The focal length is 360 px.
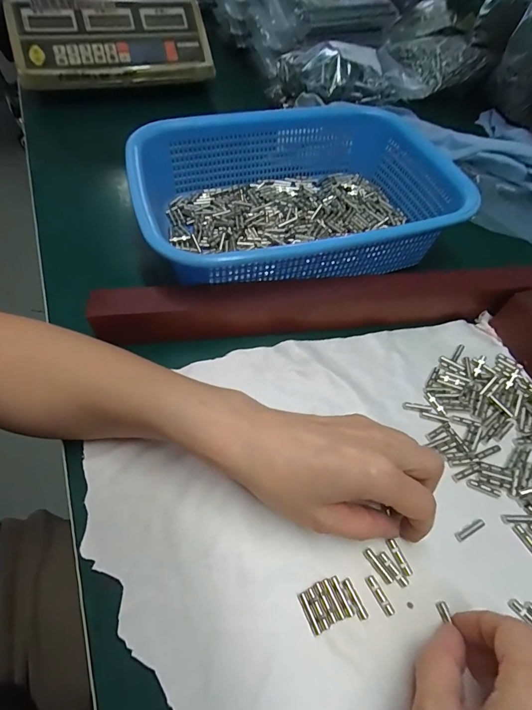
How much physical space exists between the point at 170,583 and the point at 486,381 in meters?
0.265

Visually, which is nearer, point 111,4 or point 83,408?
point 83,408

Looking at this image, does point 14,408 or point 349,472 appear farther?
point 14,408

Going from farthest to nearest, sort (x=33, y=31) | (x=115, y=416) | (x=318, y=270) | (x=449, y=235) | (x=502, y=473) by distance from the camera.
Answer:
(x=33, y=31) → (x=449, y=235) → (x=318, y=270) → (x=502, y=473) → (x=115, y=416)

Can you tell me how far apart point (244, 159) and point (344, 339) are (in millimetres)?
238

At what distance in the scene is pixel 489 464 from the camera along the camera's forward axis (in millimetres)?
245

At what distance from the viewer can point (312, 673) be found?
0.592 ft

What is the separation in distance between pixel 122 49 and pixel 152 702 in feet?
2.216

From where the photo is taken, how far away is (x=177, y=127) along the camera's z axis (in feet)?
1.124

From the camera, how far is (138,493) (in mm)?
224

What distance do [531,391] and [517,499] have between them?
0.091 m

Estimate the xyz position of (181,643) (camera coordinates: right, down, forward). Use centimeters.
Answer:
(-4.4, 15.0, 18.5)

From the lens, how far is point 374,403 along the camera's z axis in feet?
0.896

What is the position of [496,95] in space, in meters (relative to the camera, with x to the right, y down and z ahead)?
(0.334, -0.376, 0.515)

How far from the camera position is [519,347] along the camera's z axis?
0.294 metres

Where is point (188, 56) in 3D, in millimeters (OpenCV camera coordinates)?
(-110, -425, 507)

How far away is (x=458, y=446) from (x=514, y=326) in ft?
0.395

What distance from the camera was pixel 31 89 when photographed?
46.8 centimetres

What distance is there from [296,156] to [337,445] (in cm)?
35.0

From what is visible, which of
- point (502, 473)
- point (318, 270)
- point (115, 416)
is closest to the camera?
point (115, 416)

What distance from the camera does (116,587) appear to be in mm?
198

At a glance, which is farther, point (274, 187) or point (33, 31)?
point (33, 31)

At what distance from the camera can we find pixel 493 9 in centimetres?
52.9
